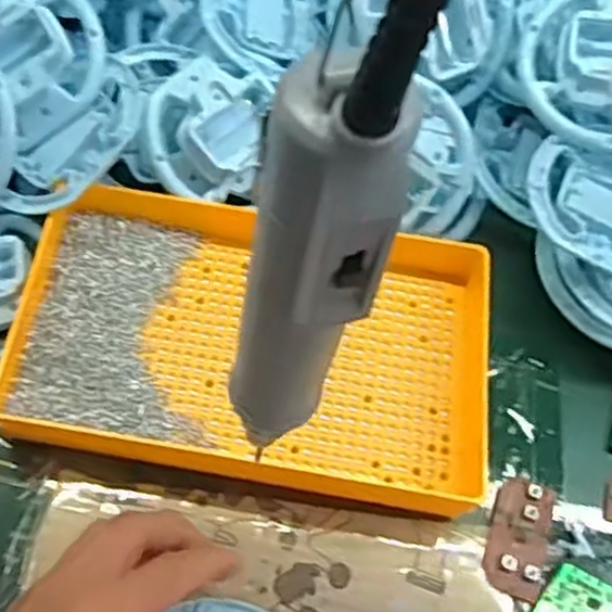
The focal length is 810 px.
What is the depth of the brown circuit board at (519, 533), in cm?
41.1
